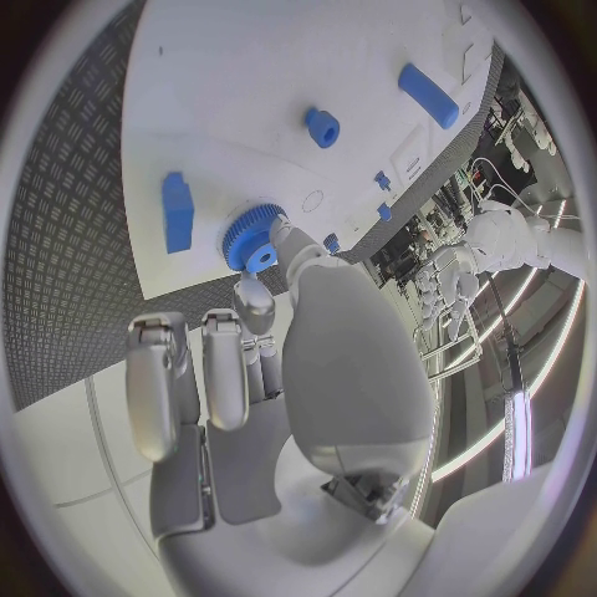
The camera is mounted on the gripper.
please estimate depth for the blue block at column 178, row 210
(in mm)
56 mm
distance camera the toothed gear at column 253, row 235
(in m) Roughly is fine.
0.12 m
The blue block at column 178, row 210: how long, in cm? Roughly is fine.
3 cm
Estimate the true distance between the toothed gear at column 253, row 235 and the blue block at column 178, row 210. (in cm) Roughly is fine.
7 cm
